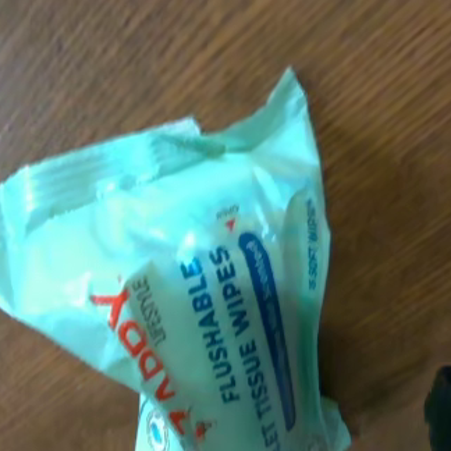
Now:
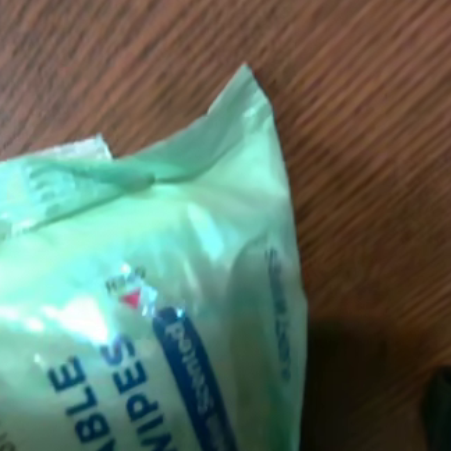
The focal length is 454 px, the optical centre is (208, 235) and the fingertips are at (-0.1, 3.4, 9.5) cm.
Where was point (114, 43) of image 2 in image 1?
[195, 47]
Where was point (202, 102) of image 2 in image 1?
[256, 92]
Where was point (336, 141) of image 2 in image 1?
[351, 125]
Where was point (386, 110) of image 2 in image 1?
[389, 104]
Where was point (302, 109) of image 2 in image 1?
[329, 101]
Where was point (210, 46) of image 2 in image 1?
[265, 52]
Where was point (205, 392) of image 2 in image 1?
[267, 287]
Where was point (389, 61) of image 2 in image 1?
[393, 69]
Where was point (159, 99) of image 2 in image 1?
[224, 89]
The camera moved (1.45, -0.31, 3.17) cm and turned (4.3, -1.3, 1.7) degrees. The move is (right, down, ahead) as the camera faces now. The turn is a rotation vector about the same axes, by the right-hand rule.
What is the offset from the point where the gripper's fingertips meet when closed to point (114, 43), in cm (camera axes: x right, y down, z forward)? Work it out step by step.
Same point in image 1: (195, 47)
Lens distortion: small
Without the rotation = (195, 47) rotated by (-4.3, 1.3, -1.7) degrees = (201, 86)
Disparity in x = 201 - 114 = 87 px
Pixels from centre = 201 - 208 = -7 px
Depth = (focal length * move right - pixels from centre * move ahead) / disparity = (454 * 1.45 - (-7) * 3.17) / 87 = (658.3 - (-22.19)) / 87 = 680.49 / 87 = 7.8 cm
Right of the camera = (x - centre x) * depth / focal length = (114 - 208) * 7.8 / 454 = -1.6 cm
Down from the camera = (y - centre y) * depth / focal length = (43 - 235) * 7.8 / 454 = -3.3 cm
From the fingertips = (right, down, depth) - fingertips = (-1.6, -3.3, 7.8) - (-0.1, 3.4, 9.5) = (-1.5, -6.7, -1.7) cm
Between the fingers? no
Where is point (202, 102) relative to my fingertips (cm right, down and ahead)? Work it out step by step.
Same point in image 1: (256, 92)
Lens distortion: small
Without the rotation = (256, 92) rotated by (-4.3, 1.3, -1.7) degrees = (262, 127)
Disparity in x = 262 - 202 = 60 px
Pixels from centre = 262 - 208 = 54 px
Depth = (focal length * move right - pixels from centre * move ahead) / disparity = (454 * 1.45 - 54 * 3.17) / 60 = (658.3 - 171.18) / 60 = 487.12 / 60 = 8.1 cm
Right of the camera = (x - centre x) * depth / focal length = (202 - 208) * 8.1 / 454 = -0.1 cm
Down from the camera = (y - centre y) * depth / focal length = (102 - 235) * 8.1 / 454 = -2.4 cm
From the fingertips = (right, down, depth) - fingertips = (-0.1, -2.4, 8.1) - (-0.1, 3.4, 9.5) = (0.0, -5.8, -1.4) cm
Between the fingers? no
